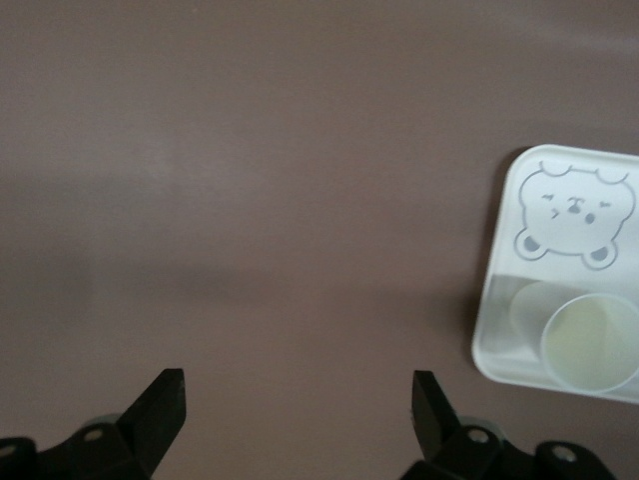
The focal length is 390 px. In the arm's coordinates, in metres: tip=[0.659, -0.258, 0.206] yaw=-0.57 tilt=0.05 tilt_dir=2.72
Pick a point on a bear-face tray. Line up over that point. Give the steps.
Bear-face tray: pixel (507, 298)
Where the gripper would land: (324, 287)
Error right in the picture: about 0.173 m
Error up in the picture: about -0.012 m
Picture right, in the arm's axes = (cos(yaw), sin(yaw)) = (cos(-0.57), sin(-0.57)) = (0.842, -0.540)
Picture up, in the arm's axes = (-sin(yaw), cos(yaw)) = (0.540, 0.842)
Move = error right * picture right + error up * picture up = 0.173 * (0.842, -0.540) + (-0.012) * (0.540, 0.842) = (0.139, -0.104) m
Target = tip + move = (0.659, -0.258) + (0.139, -0.104) = (0.798, -0.362) m
Length of the move = sqrt(0.139^2 + (-0.104)^2) = 0.174 m
Already lined up (within 0.02 m)? 0.174 >= 0.02, so no
